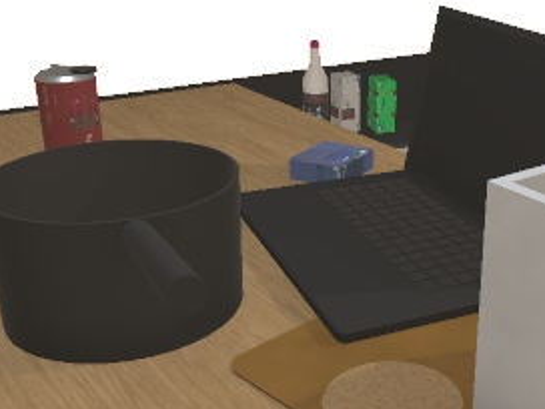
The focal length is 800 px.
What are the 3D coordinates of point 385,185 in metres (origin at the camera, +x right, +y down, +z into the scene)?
(0.131, -0.022, 0.915)

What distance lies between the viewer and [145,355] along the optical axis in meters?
0.63

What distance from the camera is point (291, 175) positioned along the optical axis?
0.99 metres

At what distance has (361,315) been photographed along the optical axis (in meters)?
0.64

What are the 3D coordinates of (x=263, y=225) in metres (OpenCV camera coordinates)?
(-0.007, 0.021, 0.823)

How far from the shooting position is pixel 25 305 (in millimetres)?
627

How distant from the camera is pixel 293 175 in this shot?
0.99 metres

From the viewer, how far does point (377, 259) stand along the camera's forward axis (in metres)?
0.74

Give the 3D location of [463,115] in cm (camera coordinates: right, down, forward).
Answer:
(20.8, -9.8, 84.6)

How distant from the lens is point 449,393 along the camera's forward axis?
0.55 m

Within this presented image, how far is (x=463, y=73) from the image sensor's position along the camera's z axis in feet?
2.79

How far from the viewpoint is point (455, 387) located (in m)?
0.55
